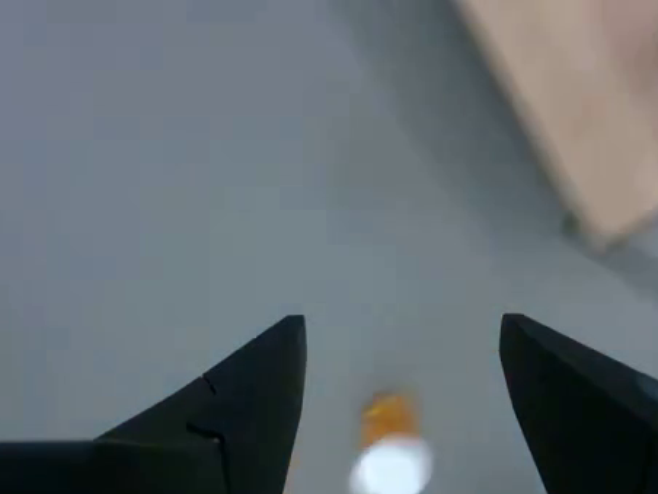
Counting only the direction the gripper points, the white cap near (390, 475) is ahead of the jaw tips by 13.8 cm.
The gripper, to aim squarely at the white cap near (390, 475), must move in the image down.
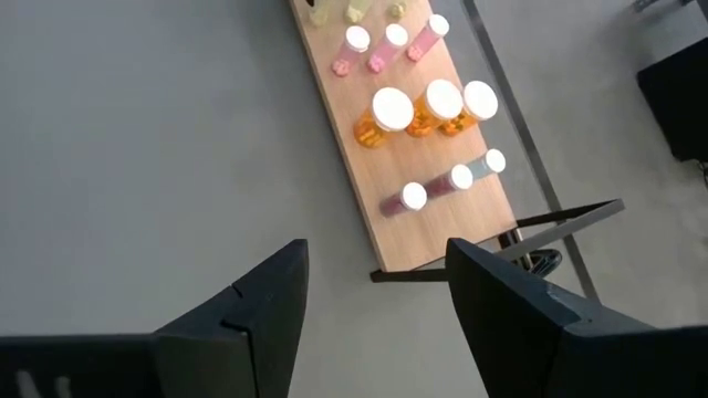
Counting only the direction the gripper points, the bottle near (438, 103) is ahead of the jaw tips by 28.9 cm.
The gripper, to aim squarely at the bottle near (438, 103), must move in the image up.
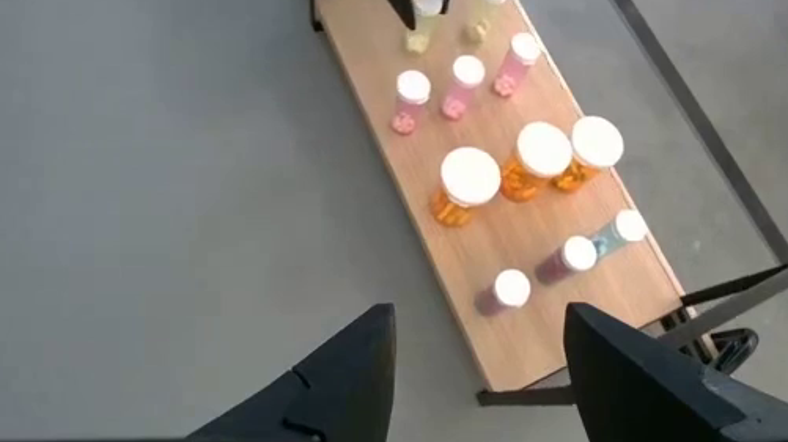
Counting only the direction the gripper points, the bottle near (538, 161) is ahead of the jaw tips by 29.1 cm.
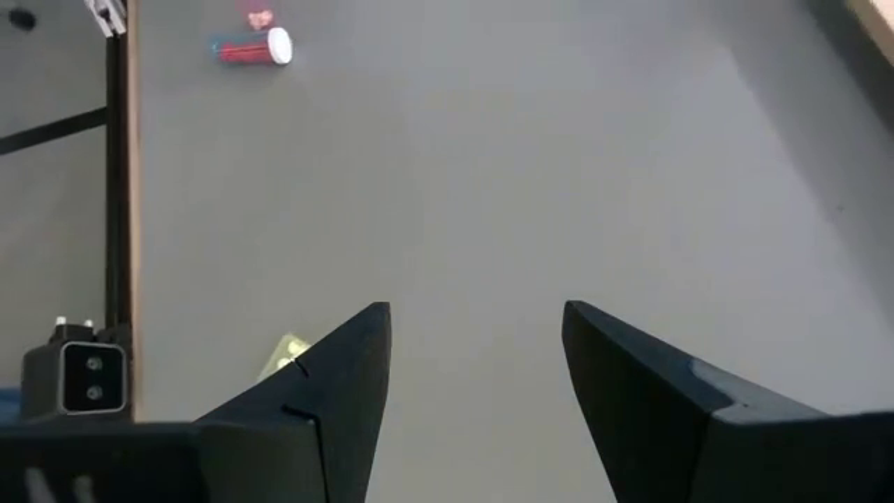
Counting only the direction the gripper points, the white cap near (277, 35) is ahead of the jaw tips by 29.9 cm.
